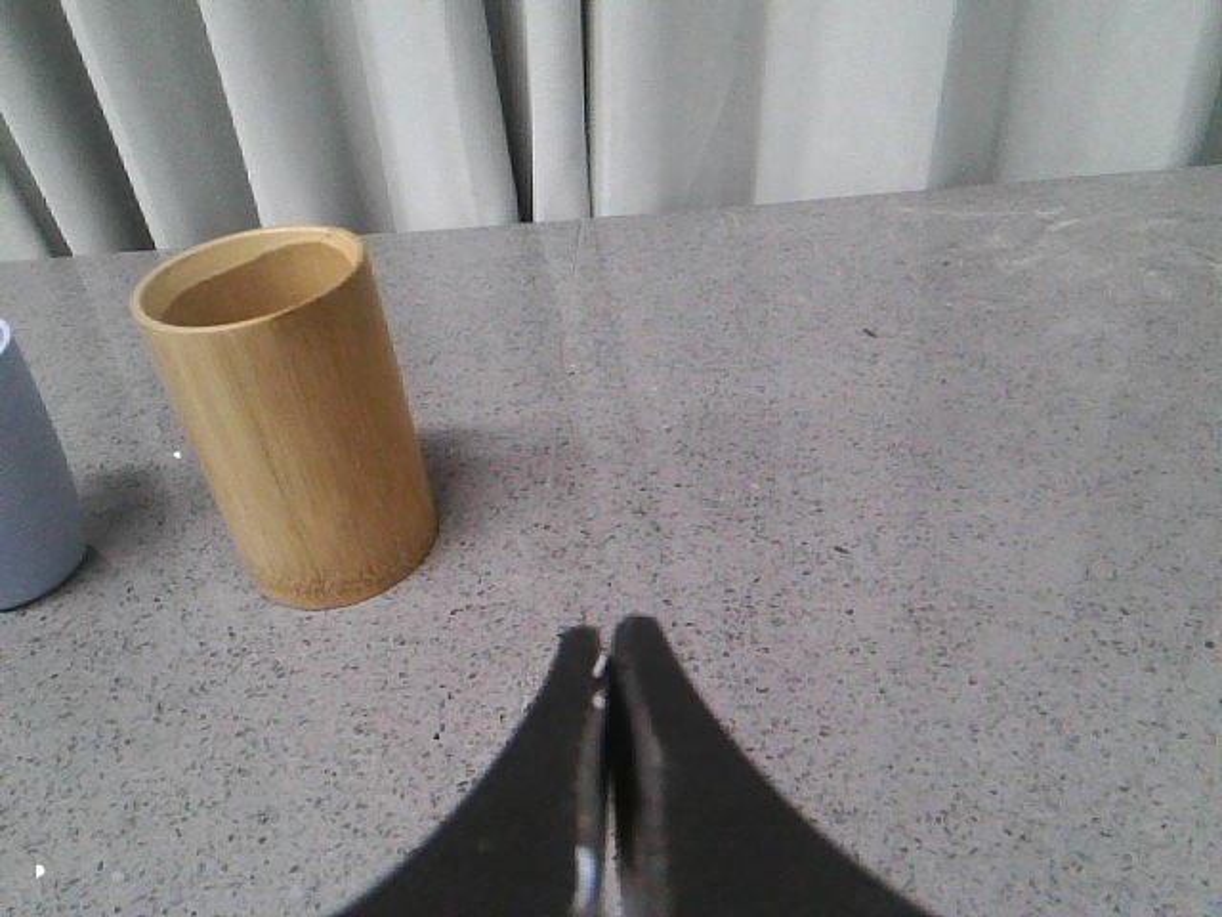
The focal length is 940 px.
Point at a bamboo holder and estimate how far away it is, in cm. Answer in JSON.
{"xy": [264, 323], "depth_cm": 30.1}
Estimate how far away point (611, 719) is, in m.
0.089
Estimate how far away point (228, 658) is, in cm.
35.8
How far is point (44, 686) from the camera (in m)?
0.355
